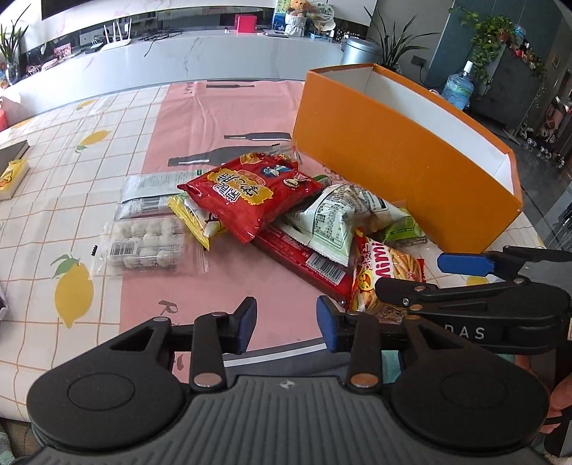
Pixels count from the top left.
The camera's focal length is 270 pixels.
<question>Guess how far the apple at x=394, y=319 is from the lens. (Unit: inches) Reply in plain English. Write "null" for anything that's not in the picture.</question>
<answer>null</answer>
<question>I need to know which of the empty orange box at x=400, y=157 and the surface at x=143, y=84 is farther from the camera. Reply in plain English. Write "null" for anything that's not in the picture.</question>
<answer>the surface at x=143, y=84</answer>
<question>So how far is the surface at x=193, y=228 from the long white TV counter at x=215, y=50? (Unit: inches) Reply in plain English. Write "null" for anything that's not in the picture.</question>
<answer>It's about 62.0 inches.</answer>
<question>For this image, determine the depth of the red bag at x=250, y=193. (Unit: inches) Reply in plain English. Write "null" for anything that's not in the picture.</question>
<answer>Somewhere near 8.8 inches.</answer>
